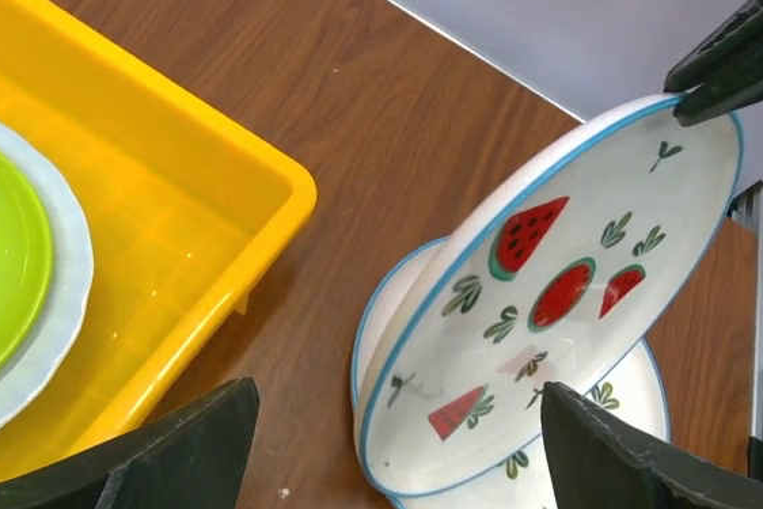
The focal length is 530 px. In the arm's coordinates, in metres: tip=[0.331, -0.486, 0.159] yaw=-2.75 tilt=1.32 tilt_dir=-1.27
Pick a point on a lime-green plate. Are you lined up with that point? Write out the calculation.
Lime-green plate: pixel (18, 243)
Where the gripper would land, going straight down: (373, 420)
Error right in the picture ≈ -0.142 m
Error up in the picture ≈ 0.081 m
Picture right, in the arm's axes = (cos(yaw), sin(yaw)) = (cos(-2.75), sin(-2.75)) = (-0.924, -0.382)
Picture up, in the arm's axes = (-sin(yaw), cos(yaw)) = (0.382, -0.924)
Move = error right × picture right + error up × picture up = -0.142 × (-0.924, -0.382) + 0.081 × (0.382, -0.924) = (0.162, -0.021) m
Target = tip + move = (0.331, -0.486) + (0.162, -0.021) = (0.493, -0.507) m
Length of the move = √(0.162² + (-0.021)²) = 0.163 m
Lined up (within 0.02 m)? 0.163 ≥ 0.02, so no
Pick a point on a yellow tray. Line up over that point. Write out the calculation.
Yellow tray: pixel (193, 202)
Where the gripper would land, going straight down: (373, 420)
Error right in the picture ≈ -0.085 m
Error up in the picture ≈ 0.143 m
Picture right, in the arm's axes = (cos(yaw), sin(yaw)) = (cos(-2.75), sin(-2.75)) = (-0.924, -0.382)
Picture up, in the arm's axes = (-sin(yaw), cos(yaw)) = (0.382, -0.924)
Move = error right × picture right + error up × picture up = -0.085 × (-0.924, -0.382) + 0.143 × (0.382, -0.924) = (0.133, -0.100) m
Target = tip + move = (0.331, -0.486) + (0.133, -0.100) = (0.464, -0.586) m
Length of the move = √(0.133² + (-0.100)²) = 0.166 m
Lined up already (within 0.02 m)? 0.166 ≥ 0.02, so no
